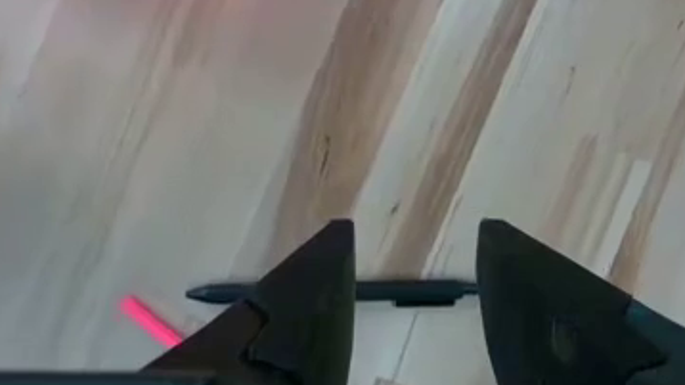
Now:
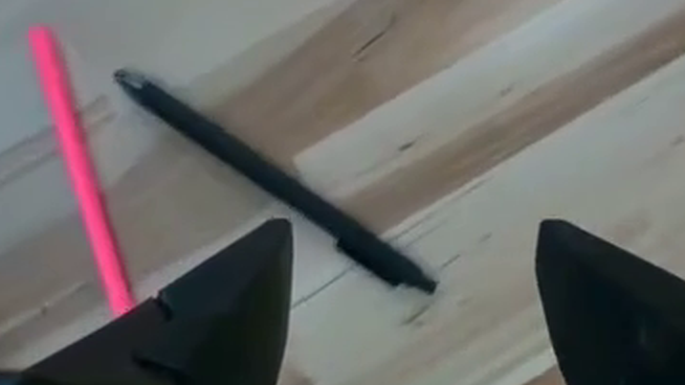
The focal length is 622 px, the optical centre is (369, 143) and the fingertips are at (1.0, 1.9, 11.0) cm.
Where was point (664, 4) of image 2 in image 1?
out of view
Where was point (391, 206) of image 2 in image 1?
[413, 254]
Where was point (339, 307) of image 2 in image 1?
[428, 345]
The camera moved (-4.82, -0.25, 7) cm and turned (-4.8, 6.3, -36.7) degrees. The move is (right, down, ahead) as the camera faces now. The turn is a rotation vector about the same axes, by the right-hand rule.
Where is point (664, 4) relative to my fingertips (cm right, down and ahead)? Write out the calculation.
Same point in image 1: out of view, so can't triangulate
Depth by eye ≈ 25.0 cm
Right of the camera = (x - centre x) · depth / focal length = (664 - 369) · 25.0 / 622 = 11.9 cm
Down from the camera = (y - centre y) · depth / focal length = (4 - 143) · 25.0 / 622 = -5.6 cm
Offset = (right, down, depth) - fingertips = (11.9, -5.6, 25.0) - (1.0, 1.9, 11.0) = (10.9, -7.5, 14.0) cm
If I closed now, would that point be between the fingertips? no
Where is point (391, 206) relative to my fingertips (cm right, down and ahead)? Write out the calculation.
Same point in image 1: (413, 254)
Lens distortion: small
Without the rotation = (413, 254) rotated by (4.8, -6.3, 36.7) degrees = (291, 188)
Shift in x = 291 - 391 = -100 px
Pixels from centre = 291 - 369 = -78 px
Depth = (focal length · move right - pixels from centre · move ahead) / shift = (622 · (-4.82) - (-78) · 7) / (-100) = (-2998.04 - (-546)) / (-100) = -2452.04 / (-100) = 24.5 cm
Right of the camera = (x - centre x) · depth / focal length = (391 - 369) · 24.5 / 622 = 0.9 cm
Down from the camera = (y - centre y) · depth / focal length = (206 - 143) · 24.5 / 622 = 2.5 cm
Offset = (right, down, depth) - fingertips = (0.9, 2.5, 24.5) - (1.0, 1.9, 11.0) = (-0.1, 0.6, 13.5) cm
If I closed now, would that point be between the fingertips? no
